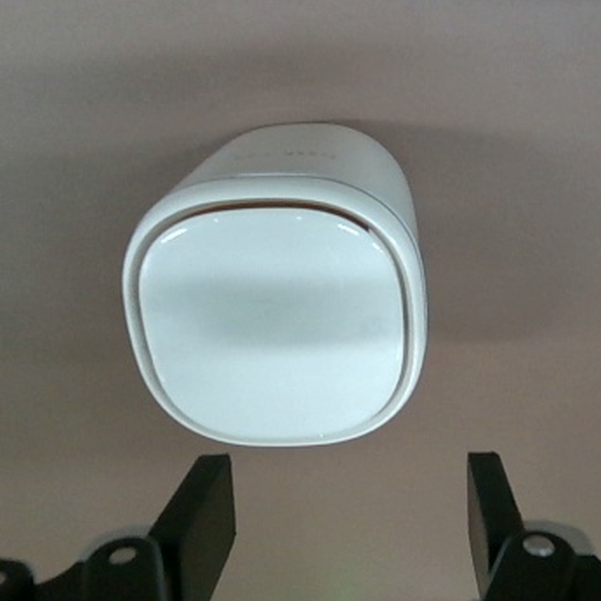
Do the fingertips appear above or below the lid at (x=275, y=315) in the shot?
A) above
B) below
B
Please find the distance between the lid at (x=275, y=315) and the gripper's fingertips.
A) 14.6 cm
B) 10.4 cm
A
